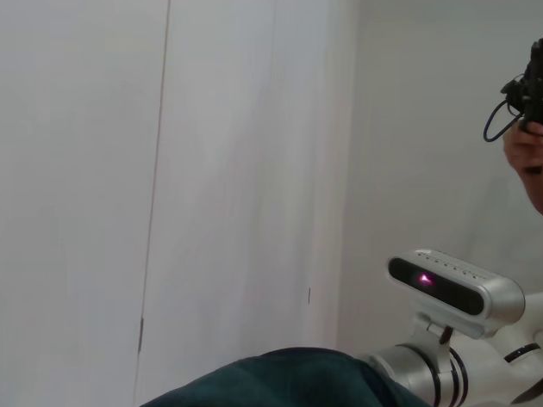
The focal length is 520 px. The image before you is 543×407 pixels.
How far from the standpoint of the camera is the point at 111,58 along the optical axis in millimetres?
584

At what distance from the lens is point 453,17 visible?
1.540 metres

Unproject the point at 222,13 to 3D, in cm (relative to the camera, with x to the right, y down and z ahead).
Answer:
(-7.6, -29.7, 82.2)

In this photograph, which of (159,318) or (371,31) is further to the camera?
(371,31)

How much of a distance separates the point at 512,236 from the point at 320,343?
0.597m

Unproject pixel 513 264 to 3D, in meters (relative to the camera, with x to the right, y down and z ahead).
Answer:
(0.653, 0.166, 1.441)

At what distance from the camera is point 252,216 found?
0.957m

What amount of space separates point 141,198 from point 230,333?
0.348m

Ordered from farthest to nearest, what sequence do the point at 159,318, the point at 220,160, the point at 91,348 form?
1. the point at 220,160
2. the point at 159,318
3. the point at 91,348

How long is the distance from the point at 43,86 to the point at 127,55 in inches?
5.47

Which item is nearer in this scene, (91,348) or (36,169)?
(36,169)

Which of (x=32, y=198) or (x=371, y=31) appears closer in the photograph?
(x=32, y=198)

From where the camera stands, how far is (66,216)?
52.8 centimetres

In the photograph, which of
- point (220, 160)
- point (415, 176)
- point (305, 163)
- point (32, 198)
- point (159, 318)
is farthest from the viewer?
point (415, 176)

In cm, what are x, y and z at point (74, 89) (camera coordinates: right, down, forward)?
(-19.9, -11.6, 53.2)

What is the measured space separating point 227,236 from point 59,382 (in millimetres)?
383

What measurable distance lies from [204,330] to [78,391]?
271mm

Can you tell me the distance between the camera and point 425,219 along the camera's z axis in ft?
5.042

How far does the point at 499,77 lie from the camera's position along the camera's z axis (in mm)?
1480

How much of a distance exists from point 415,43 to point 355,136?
1.049 feet

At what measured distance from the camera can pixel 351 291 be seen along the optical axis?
160.1cm

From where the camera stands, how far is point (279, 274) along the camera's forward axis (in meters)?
1.097

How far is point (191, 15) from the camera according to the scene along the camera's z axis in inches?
29.02
